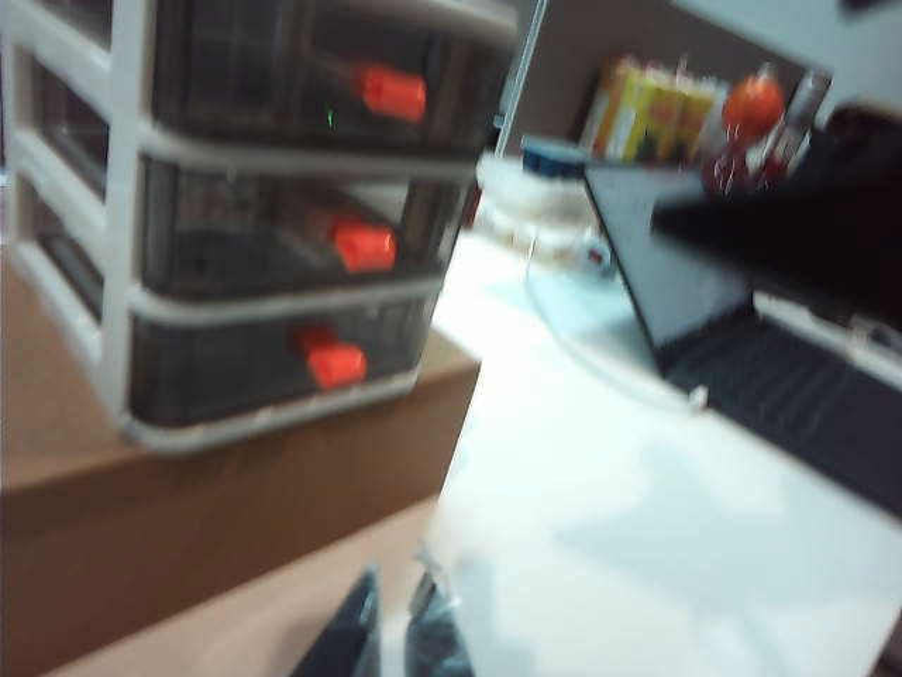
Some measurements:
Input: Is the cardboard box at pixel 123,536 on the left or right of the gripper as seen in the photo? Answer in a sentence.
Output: The cardboard box at pixel 123,536 lies to the gripper's left.
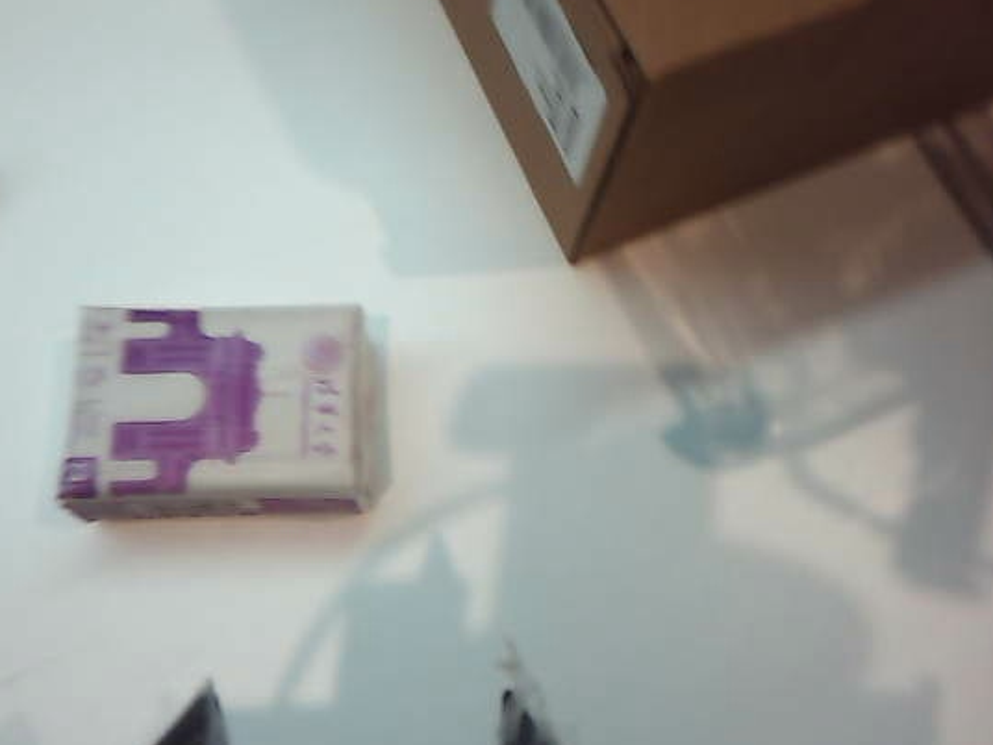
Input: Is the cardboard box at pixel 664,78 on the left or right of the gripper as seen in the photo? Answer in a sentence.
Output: The cardboard box at pixel 664,78 lies to the gripper's right.
